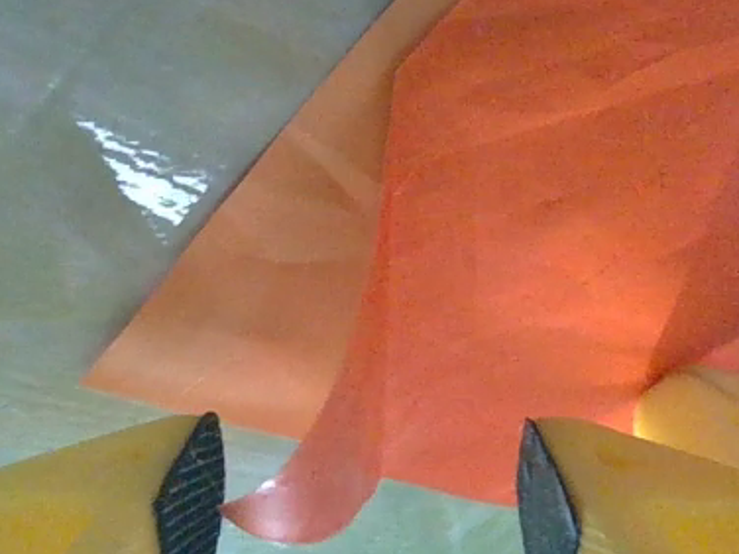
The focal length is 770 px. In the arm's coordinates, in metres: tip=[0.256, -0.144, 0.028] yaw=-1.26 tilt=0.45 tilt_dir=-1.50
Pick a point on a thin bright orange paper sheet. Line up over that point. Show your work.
Thin bright orange paper sheet: at (690, 136)
Where the gripper would land: (317, 307)
Gap right in the image ≈ 0.062 m
Gap up in the image ≈ 0.014 m
Image right, in the arm's axes = (cos(yaw), sin(yaw)) = (cos(-1.26), sin(-1.26)) = (0.306, -0.952)
Image up, in the arm's axes = (-sin(yaw), cos(yaw)) = (0.952, 0.306)
Move = gap right × image right + gap up × image up = 0.062 × (0.306, -0.952) + 0.014 × (0.952, 0.306) = (0.032, -0.055) m
Goal = tip + move = (0.256, -0.144) + (0.032, -0.055) = (0.288, -0.199) m
Length of the move = √(0.032² + (-0.055)²) = 0.064 m
Lined up before the move (within 0.02 m)? 0.064 ≥ 0.02, so no
